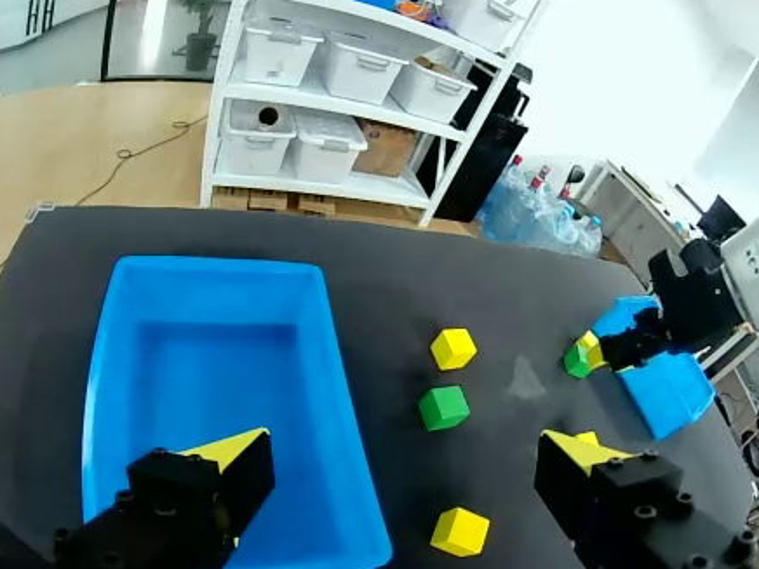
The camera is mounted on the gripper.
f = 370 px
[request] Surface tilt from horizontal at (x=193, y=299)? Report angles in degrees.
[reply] 87 deg
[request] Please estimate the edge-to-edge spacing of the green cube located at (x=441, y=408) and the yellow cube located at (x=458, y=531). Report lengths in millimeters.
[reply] 76 mm
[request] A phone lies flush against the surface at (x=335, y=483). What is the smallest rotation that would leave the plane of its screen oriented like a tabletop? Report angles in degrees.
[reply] 84 deg
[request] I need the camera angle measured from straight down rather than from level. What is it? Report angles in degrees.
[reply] 49 deg
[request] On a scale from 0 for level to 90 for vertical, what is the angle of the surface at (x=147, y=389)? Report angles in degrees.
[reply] 2 deg
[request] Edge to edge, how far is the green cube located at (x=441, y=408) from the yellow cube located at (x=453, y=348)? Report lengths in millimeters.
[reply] 39 mm
